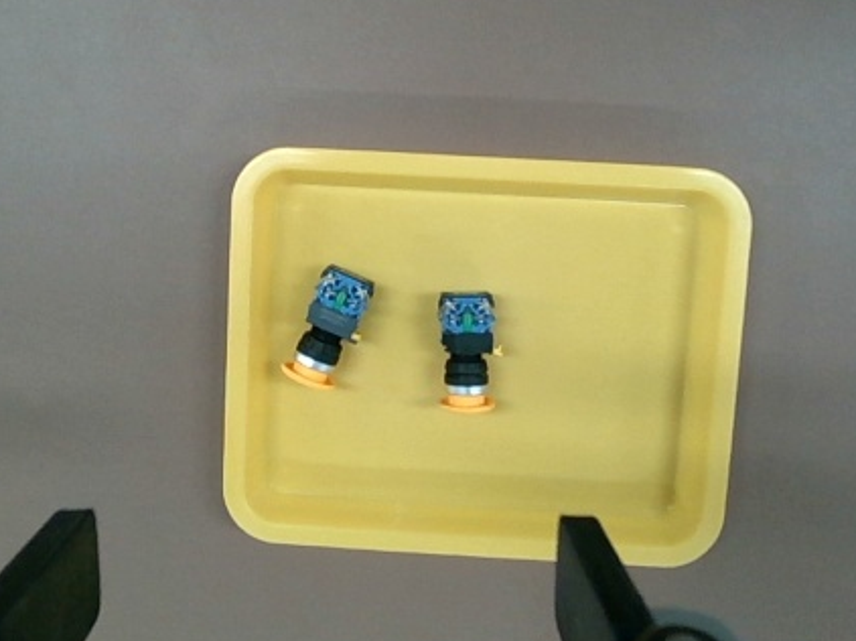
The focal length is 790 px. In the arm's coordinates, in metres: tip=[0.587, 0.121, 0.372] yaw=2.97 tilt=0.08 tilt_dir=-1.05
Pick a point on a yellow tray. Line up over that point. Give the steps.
Yellow tray: at (611, 264)
Spot straight below the gripper: (395, 306)
Gap right in the picture ≈ 0.145 m
Gap up in the picture ≈ 0.027 m
Picture right, in the arm's axes = (cos(yaw), sin(yaw)) = (cos(2.97), sin(2.97)) = (-0.985, 0.171)
Picture up, in the arm's axes = (-sin(yaw), cos(yaw)) = (-0.171, -0.985)
Move = gap right · picture right + gap up · picture up = 0.145 · (-0.985, 0.171) + 0.027 · (-0.171, -0.985) = (-0.147, -0.002) m
Goal = tip + move = (0.587, 0.121) + (-0.147, -0.002) = (0.440, 0.119) m
Length of the move = √((-0.147)² + (-0.002)²) = 0.147 m
Lined up already (within 0.02 m)? 0.147 ≥ 0.02, so no
